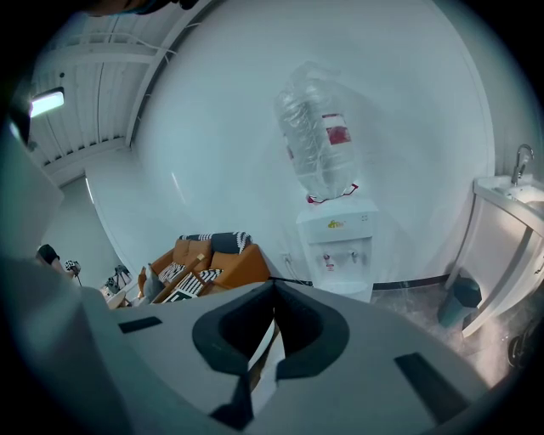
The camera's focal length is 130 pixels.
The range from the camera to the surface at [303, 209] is 55.0 centimetres.
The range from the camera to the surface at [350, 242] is 44.1 centimetres.
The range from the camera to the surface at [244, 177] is 86.0 centimetres.
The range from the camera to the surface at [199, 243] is 137.0 centimetres.
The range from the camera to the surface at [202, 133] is 83.8 centimetres.
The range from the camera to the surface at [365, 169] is 52.2 centimetres.
